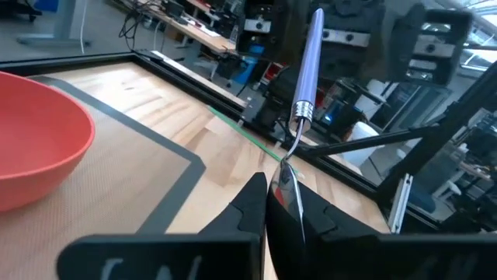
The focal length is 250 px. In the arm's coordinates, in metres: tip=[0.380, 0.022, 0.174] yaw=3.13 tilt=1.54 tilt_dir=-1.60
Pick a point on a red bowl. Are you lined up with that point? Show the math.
Red bowl: at (47, 127)
Where the gripper would land if lowered vertically: (273, 186)
Offset right in the picture ≈ -0.183 m
Offset up in the picture ≈ 0.155 m
Picture right, in the arm's axes = (cos(yaw), sin(yaw)) = (cos(3.13), sin(3.13)) = (-1.000, 0.012)
Picture up, in the arm's axes = (-sin(yaw), cos(yaw)) = (-0.012, -1.000)
Move = offset right × picture right + offset up × picture up = -0.183 × (-1.000, 0.012) + 0.155 × (-0.012, -1.000) = (0.181, -0.157) m
New position = tip + move = (0.380, 0.022) + (0.181, -0.157) = (0.561, -0.135) m
Length of the move = √(0.181² + (-0.157)²) = 0.240 m
Lined up (within 0.02 m)? 0.240 ≥ 0.02, so no
